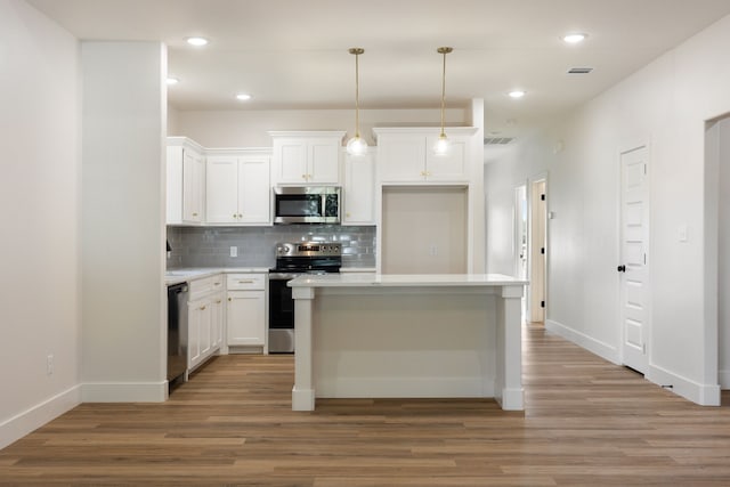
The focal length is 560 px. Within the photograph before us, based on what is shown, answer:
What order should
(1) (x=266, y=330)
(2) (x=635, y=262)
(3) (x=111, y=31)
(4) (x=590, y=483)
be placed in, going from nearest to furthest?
(4) (x=590, y=483)
(3) (x=111, y=31)
(2) (x=635, y=262)
(1) (x=266, y=330)

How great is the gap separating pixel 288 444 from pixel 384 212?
347 cm

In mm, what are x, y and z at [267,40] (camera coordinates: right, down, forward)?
(-747, -1554, 4273)

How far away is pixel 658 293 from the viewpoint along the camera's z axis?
4652 mm

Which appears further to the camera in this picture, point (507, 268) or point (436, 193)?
point (507, 268)

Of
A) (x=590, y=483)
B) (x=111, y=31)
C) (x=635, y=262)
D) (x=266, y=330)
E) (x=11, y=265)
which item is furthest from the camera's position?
(x=266, y=330)

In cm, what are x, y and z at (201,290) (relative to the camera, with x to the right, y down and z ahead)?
(-151, 43, 516)

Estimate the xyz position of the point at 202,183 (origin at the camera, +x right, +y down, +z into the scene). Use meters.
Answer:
(-1.81, -0.67, 6.20)

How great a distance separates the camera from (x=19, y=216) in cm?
343

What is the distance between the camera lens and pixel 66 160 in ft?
13.0

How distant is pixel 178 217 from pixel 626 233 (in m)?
4.35

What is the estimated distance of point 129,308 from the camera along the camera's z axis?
4.21 meters

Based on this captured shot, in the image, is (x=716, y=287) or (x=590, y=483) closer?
(x=590, y=483)

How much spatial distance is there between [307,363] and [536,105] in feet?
13.4

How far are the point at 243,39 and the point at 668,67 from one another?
3.40m

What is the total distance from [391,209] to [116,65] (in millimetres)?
3189

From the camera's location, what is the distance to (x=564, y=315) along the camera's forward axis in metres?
6.92

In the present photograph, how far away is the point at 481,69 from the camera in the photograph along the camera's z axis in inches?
195

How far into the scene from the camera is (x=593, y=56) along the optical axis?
4.61 metres

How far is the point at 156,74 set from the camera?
424cm

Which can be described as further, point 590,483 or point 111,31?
point 111,31

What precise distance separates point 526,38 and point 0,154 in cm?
361

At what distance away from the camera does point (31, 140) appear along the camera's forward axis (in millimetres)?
3559
